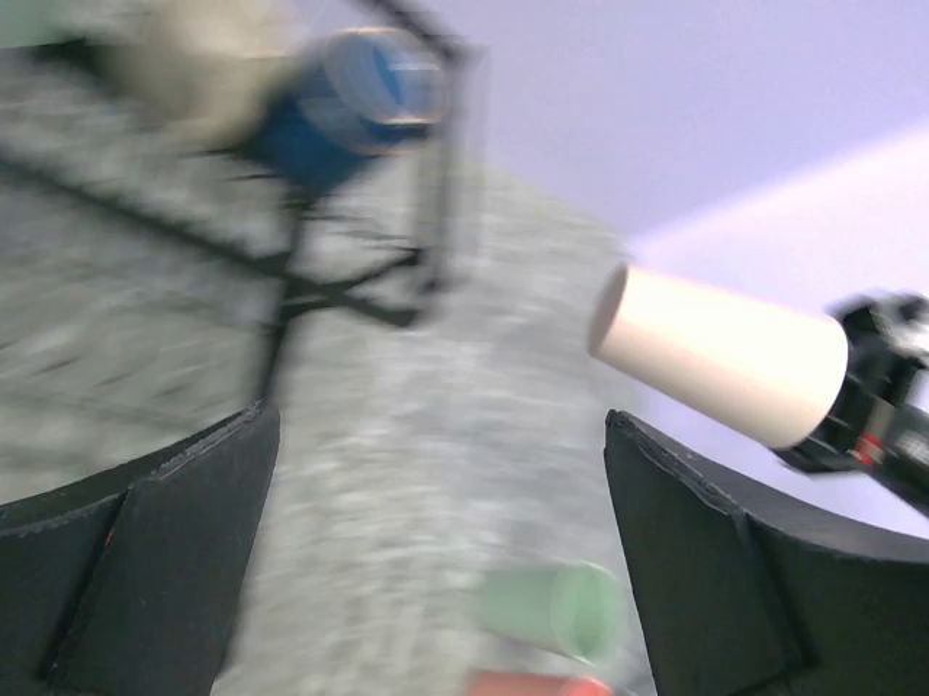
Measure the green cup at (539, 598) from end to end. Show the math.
Physical span ≈ 14.5 cm
Endpoints: (482, 580), (621, 624)
Apparent span = √((621 − 482)² + (624 − 580)²) = 146 px
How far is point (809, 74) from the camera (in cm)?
64.7
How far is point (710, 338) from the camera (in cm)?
32.5
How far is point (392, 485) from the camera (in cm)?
55.0
